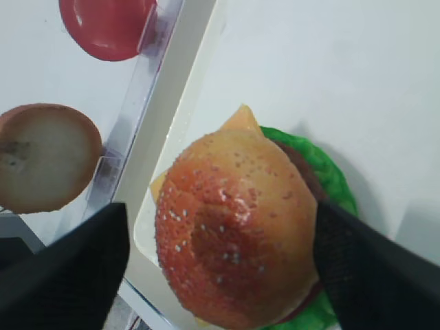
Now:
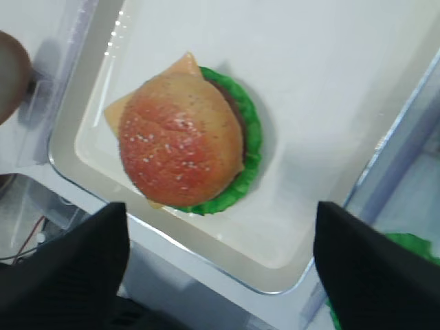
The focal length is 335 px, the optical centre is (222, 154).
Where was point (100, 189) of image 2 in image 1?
[150, 286]
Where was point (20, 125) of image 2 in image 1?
[89, 206]
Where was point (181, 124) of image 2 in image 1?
[222, 194]
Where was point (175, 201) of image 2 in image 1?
[219, 319]
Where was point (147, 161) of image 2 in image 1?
[179, 249]
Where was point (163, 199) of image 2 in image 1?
[202, 312]
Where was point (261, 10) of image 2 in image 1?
[348, 52]
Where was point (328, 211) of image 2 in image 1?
on the gripper
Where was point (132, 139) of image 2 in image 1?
[164, 217]
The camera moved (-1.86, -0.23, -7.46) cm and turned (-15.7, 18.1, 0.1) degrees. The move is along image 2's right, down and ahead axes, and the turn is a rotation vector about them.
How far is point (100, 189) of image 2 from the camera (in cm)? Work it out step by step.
Match in image 1: (150, 286)
Lens distortion: small
With the camera's turn undone = (150, 286) rotated by (15.7, -18.1, -0.1) degrees = (37, 197)
Parallax in x = 37 − 100 = -63 px
Pixels from centre = 37 − 222 = -185 px
Depth = (focal length × move right − pixels from centre × move ahead) / parallax = (335 × (-1.86) − (-185) × (-7.46)) / (-63) = (-623.1 − 1380.1) / (-63) = -2003.2 / (-63) = 31.8 cm
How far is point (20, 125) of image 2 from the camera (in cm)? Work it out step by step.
Match in image 1: (89, 206)
Lens distortion: small
With the camera's turn undone = (89, 206) rotated by (15.7, -18.1, -0.1) degrees = (-56, 114)
Parallax in x = -56 − 20 = -76 px
Pixels from centre = -56 − 222 = -278 px
Depth = (focal length × move right − pixels from centre × move ahead) / parallax = (335 × (-1.86) − (-278) × (-7.46)) / (-76) = (-623.1 − 2073.88) / (-76) = -2696.98 / (-76) = 35.5 cm
